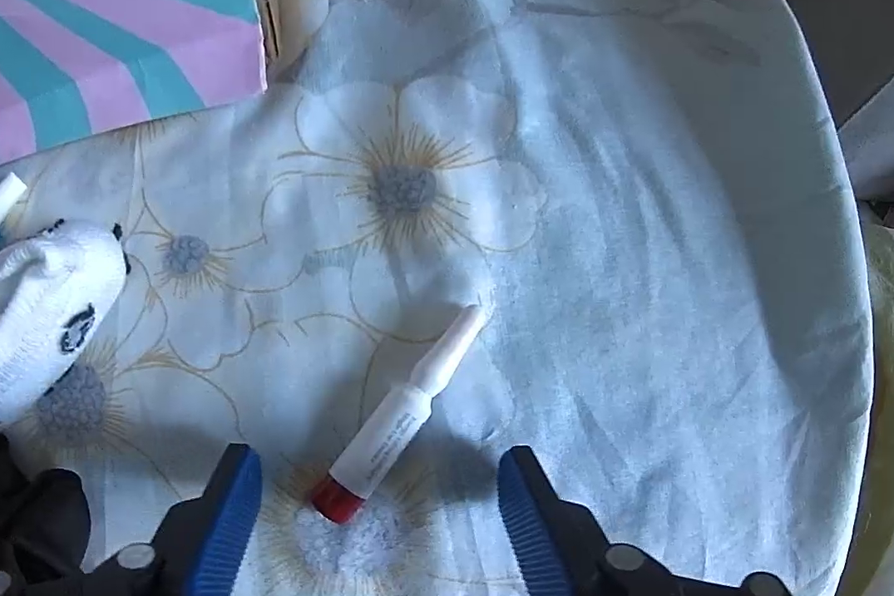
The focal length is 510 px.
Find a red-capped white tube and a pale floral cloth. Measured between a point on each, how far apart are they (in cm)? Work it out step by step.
Red-capped white tube: pixel (407, 419), depth ≈ 12.3 cm
Pale floral cloth: pixel (544, 136), depth ≈ 14.2 cm
Gap across the image ≈ 9.0 cm
Depth gap = 14.2 - 12.3 = 1.9 cm
Straight-line distance = sqrt(gap across the image^2 + depth gap^2) = sqrt(9.0^2 + 1.9^2) = 9.2 cm
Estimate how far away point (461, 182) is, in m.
0.142
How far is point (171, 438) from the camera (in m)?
0.137
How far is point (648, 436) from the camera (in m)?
0.121
